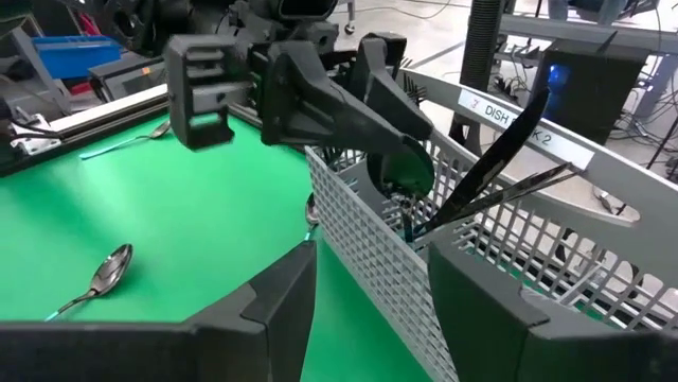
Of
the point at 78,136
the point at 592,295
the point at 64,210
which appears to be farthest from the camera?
the point at 78,136

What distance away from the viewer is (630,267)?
0.201m

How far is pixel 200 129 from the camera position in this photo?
7.44 inches

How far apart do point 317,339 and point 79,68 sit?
287.9 centimetres

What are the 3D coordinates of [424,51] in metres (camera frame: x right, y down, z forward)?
(0.858, -1.456, 3.523)

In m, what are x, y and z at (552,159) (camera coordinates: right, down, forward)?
(0.129, -0.020, 0.209)

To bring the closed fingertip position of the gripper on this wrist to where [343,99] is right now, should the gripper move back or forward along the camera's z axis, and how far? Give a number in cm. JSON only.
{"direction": "forward", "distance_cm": 7.2}

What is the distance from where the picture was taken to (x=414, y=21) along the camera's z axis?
433.7 cm

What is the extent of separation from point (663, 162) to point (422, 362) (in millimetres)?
2358

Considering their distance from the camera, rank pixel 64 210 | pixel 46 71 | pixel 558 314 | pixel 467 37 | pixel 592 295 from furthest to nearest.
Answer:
pixel 46 71 > pixel 467 37 > pixel 64 210 > pixel 592 295 > pixel 558 314

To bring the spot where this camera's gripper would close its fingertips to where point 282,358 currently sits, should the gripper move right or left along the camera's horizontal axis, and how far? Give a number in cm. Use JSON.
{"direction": "left", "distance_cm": 2.2}

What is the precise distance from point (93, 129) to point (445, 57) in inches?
129.62

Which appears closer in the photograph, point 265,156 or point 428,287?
point 428,287

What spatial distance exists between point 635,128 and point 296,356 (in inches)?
109.10

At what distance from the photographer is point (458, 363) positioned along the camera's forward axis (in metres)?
0.085

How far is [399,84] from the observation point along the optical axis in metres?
0.303

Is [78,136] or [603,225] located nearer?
[603,225]

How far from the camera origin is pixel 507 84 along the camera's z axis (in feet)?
8.454

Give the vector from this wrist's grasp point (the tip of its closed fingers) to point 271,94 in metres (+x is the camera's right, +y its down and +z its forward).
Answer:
(-0.048, -0.072, 0.078)

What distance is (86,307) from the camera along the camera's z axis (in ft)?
1.215

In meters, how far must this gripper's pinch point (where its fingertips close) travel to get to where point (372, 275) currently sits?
0.227

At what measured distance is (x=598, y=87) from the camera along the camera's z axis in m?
1.927

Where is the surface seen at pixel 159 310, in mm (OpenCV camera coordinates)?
(-193, 125, 363)

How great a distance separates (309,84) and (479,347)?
0.150 meters

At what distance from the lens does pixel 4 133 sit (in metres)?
0.576

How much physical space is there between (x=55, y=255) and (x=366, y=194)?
1.327 feet

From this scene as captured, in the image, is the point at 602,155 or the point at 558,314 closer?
the point at 558,314
